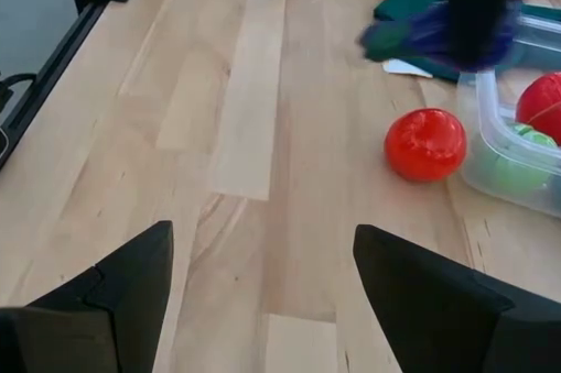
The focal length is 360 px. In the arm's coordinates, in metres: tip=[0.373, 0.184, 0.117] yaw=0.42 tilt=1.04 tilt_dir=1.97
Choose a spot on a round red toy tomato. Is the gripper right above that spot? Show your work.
Round red toy tomato: at (424, 141)
Going straight down, the gripper lands at: (239, 343)
Error right in the picture: about 0.131 m
Error up in the picture: about 0.124 m
Picture right, in the arm's axes = (cos(yaw), sin(yaw)) = (cos(0.42), sin(0.42)) = (0.913, 0.408)
Picture up, in the arm's axes = (-sin(yaw), cos(yaw)) = (-0.408, 0.913)
Move = error right * picture right + error up * picture up = 0.131 * (0.913, 0.408) + 0.124 * (-0.408, 0.913) = (0.069, 0.167) m
New position = tip + move = (0.373, 0.184) + (0.069, 0.167) = (0.442, 0.351) m
Length of the move = sqrt(0.069^2 + 0.167^2) = 0.181 m
Lined up (within 0.02 m)? 0.181 >= 0.02, so no
